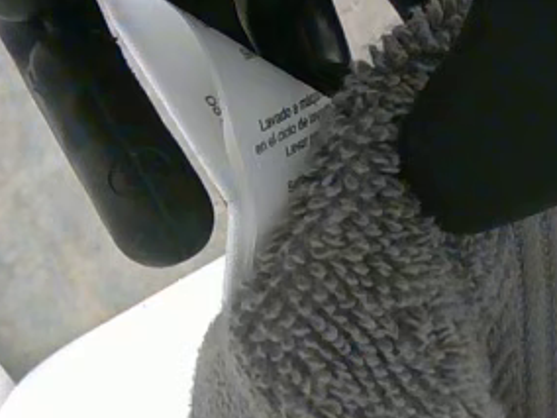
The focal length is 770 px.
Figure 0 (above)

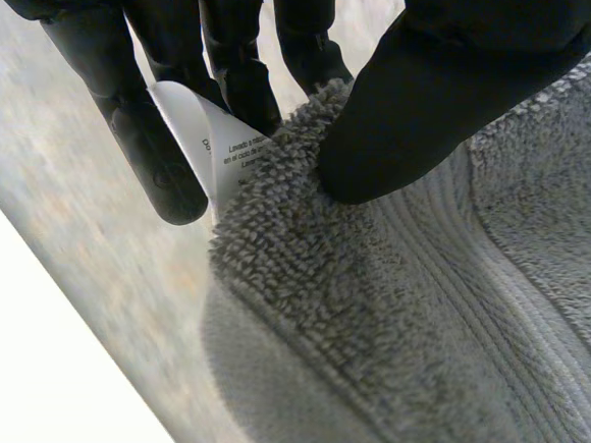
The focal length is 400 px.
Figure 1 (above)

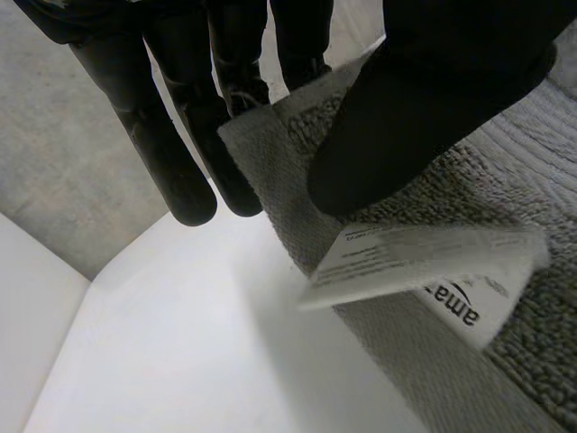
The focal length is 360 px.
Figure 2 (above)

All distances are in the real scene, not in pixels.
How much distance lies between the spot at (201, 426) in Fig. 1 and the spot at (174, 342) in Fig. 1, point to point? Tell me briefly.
approx 0.148 m
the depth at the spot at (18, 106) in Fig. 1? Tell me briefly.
Its depth is about 0.653 m.
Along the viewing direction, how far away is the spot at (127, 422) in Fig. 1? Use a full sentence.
The camera is 0.586 m from the spot at (127, 422) in Fig. 1.
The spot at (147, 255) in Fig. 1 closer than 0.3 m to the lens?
no
